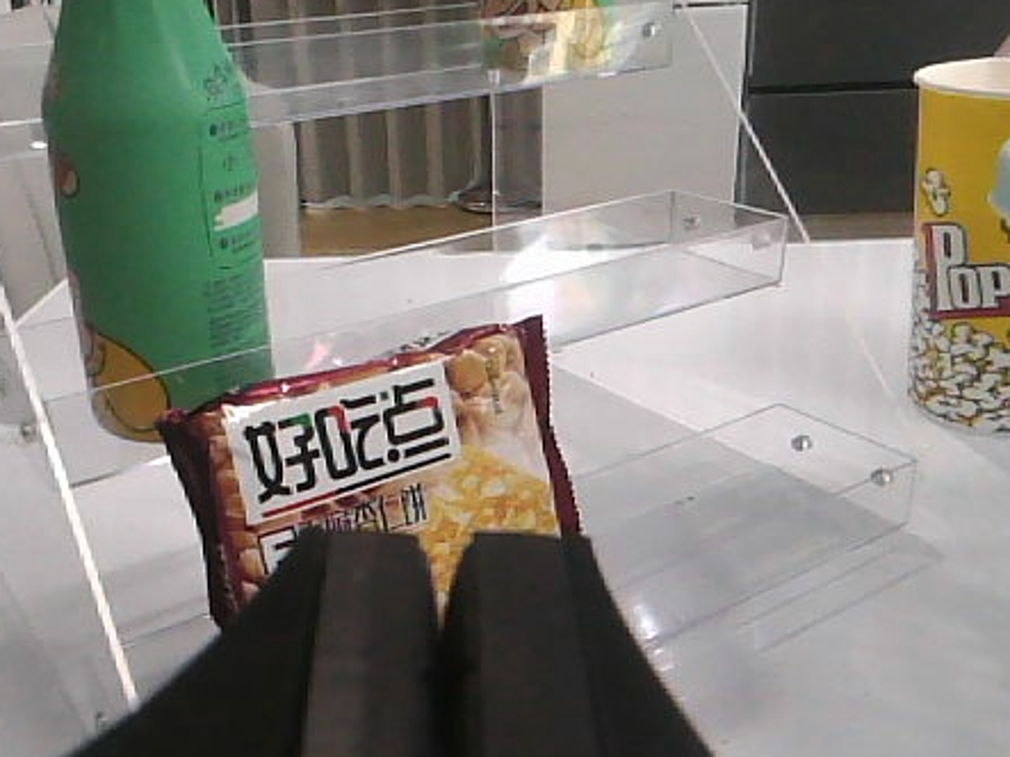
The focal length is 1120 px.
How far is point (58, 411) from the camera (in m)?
0.361
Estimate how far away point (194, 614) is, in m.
0.462
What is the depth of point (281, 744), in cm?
7.9
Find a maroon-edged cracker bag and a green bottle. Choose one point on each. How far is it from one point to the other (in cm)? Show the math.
Maroon-edged cracker bag: at (379, 466), depth ≈ 36.6 cm
Green bottle: at (147, 178), depth ≈ 35.0 cm
Offset across the image ≈ 11.6 cm
Depth offset = 36.6 - 35.0 = 1.6 cm
Distance = √(offset across the image² + depth offset²) = √(11.6² + 1.6²) = 11.7 cm
